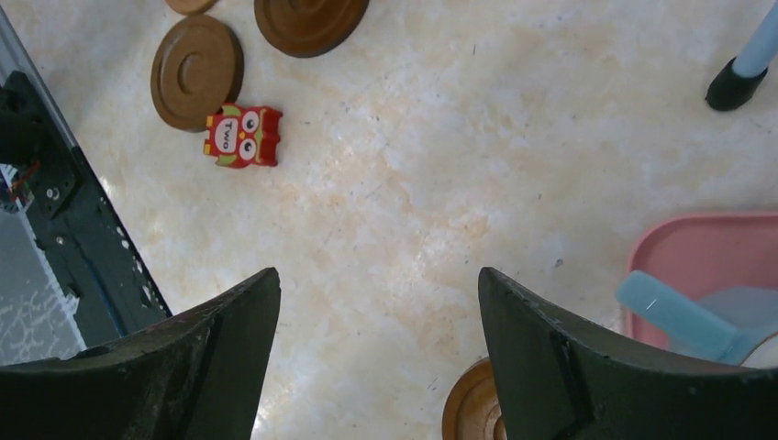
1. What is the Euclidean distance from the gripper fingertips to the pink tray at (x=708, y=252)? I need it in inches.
7.8 inches
